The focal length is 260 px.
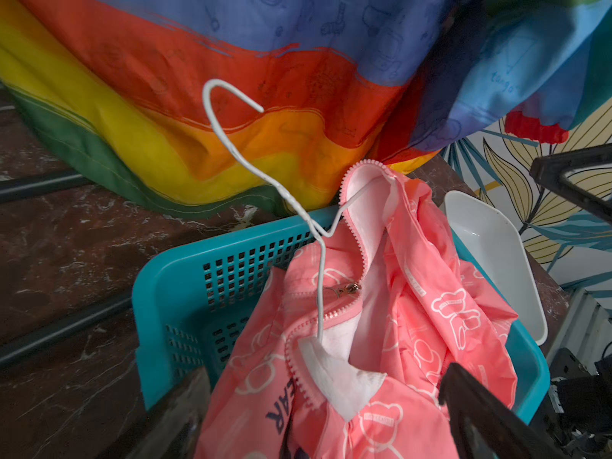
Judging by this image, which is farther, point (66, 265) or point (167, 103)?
point (66, 265)

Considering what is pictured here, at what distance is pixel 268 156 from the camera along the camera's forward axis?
0.29 metres

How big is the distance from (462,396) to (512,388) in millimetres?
215

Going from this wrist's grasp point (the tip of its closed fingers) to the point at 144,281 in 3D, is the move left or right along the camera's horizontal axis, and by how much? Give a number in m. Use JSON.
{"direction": "left", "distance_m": 0.128}

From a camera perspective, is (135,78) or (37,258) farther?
(37,258)

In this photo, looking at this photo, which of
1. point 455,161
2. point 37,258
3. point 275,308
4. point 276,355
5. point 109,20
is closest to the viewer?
point 276,355

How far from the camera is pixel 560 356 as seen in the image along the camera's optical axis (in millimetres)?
402

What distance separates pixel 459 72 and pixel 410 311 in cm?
18.0

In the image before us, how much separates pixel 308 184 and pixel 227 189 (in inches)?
3.72

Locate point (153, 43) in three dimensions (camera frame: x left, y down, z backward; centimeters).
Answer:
(10.2, -11.8, -18.2)

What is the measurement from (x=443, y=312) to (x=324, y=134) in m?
0.18

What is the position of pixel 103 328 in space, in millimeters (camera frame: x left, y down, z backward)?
(197, 91, -270)

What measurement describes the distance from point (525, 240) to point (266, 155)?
0.69 metres

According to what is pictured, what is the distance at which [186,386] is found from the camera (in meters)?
0.09

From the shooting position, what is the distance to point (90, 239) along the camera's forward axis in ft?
1.02

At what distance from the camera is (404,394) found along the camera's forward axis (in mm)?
166

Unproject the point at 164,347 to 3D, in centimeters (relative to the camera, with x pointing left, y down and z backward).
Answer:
(9.6, 7.6, -18.5)

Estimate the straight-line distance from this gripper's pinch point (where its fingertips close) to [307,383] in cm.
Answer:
5.3

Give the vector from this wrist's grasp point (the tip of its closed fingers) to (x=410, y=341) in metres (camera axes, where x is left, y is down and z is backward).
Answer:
(-0.081, 0.039, -0.117)

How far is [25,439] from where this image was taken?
220 mm

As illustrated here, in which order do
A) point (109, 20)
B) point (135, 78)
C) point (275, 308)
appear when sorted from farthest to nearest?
1. point (275, 308)
2. point (135, 78)
3. point (109, 20)

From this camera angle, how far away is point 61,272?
28.6 cm

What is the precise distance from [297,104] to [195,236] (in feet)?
0.67

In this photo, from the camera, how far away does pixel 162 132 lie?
0.792 ft

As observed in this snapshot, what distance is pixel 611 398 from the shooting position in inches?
11.05

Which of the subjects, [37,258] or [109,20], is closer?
[109,20]

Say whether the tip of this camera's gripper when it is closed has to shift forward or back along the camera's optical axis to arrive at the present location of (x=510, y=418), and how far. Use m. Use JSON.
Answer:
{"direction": "back", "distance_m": 0.031}
